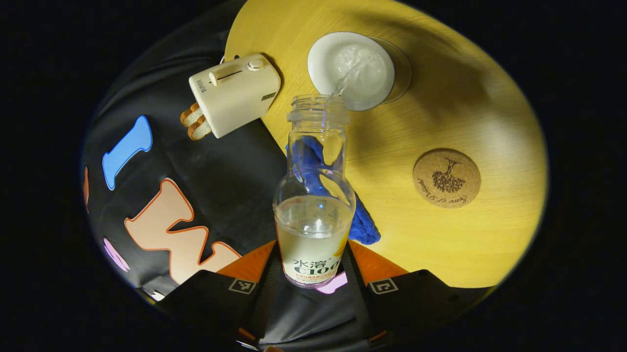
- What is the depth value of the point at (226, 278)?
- I'd say 62 millimeters.
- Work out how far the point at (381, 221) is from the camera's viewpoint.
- Roughly 298 millimeters.
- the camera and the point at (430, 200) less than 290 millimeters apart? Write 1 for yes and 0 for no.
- 1
